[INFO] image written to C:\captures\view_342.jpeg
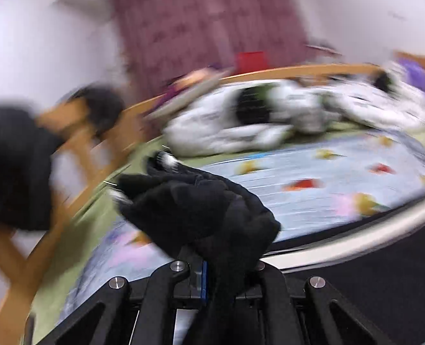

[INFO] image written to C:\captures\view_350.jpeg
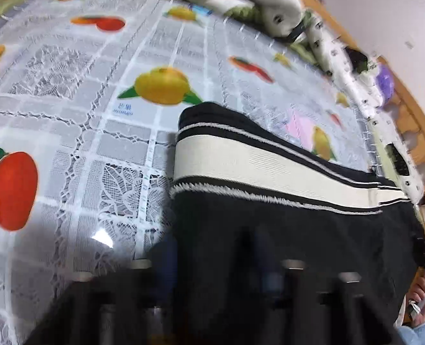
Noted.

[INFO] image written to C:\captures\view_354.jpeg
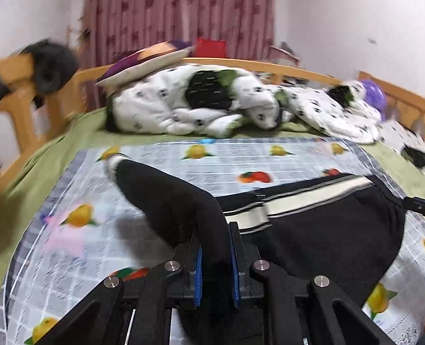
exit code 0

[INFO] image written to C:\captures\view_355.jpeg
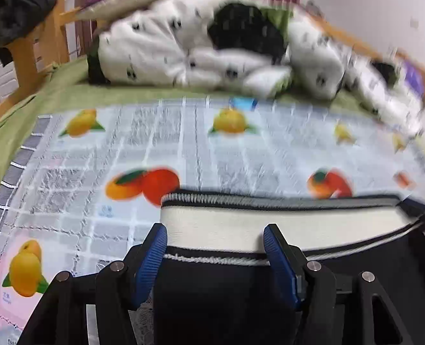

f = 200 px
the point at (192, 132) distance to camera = 0.283 m
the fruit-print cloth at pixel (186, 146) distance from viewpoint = 0.261 m
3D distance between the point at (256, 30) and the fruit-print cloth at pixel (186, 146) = 0.279 m
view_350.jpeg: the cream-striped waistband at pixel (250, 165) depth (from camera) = 0.129 m
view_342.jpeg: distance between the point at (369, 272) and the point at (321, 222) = 0.146 m
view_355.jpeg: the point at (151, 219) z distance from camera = 0.183 m
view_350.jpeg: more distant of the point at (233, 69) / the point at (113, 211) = the point at (233, 69)
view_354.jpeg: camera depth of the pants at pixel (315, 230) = 0.289 m
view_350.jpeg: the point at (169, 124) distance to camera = 0.156 m
